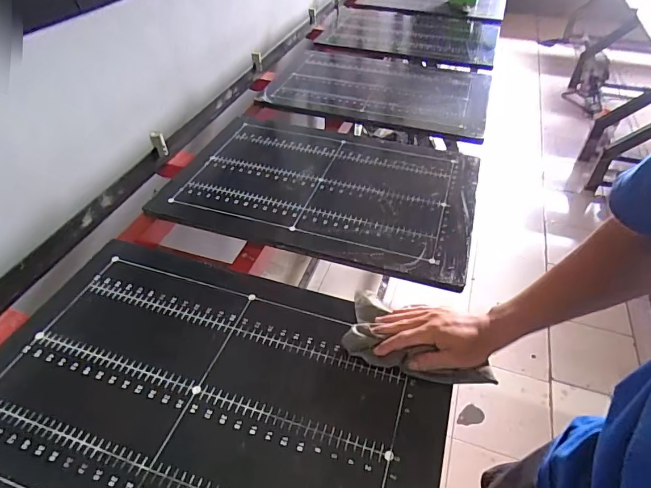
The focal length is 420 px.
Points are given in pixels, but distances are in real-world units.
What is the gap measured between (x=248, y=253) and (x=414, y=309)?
0.339m

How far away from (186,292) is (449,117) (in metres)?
0.807

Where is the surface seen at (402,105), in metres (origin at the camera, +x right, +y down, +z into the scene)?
(0.208, -0.374, 1.147)

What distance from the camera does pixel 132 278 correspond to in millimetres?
677

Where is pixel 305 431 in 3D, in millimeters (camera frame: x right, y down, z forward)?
(-24, 223, 504)

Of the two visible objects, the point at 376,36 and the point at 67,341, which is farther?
the point at 376,36

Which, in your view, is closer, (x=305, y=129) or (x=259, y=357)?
(x=259, y=357)

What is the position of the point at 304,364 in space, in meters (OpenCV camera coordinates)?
(-0.028, 0.161, 0.568)

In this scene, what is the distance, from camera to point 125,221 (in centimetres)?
106.8

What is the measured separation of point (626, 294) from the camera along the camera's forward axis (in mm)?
470

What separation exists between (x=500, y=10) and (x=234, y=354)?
6.656 ft

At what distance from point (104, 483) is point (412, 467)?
33.8cm

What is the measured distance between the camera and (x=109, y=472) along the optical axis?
0.471 meters

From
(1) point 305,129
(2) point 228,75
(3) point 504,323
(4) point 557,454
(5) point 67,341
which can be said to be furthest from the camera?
(2) point 228,75

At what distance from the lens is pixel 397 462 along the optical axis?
0.478m

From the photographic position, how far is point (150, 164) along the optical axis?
34.88 inches

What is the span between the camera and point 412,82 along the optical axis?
1.302 meters

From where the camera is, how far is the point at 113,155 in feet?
4.299

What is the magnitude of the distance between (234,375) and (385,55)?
119.1 centimetres

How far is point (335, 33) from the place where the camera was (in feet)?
5.147

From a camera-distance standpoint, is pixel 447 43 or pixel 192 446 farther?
pixel 447 43

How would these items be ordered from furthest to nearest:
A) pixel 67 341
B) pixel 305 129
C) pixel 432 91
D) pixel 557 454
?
1. pixel 432 91
2. pixel 305 129
3. pixel 67 341
4. pixel 557 454

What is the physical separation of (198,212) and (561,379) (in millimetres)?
1443
